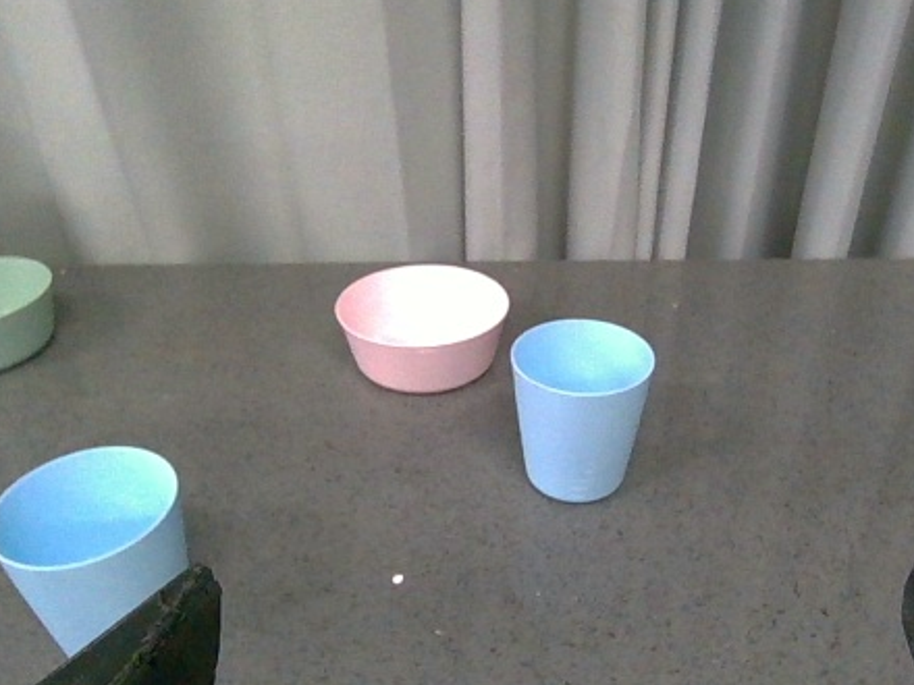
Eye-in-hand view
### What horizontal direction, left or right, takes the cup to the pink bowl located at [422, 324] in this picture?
left

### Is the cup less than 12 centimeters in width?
yes

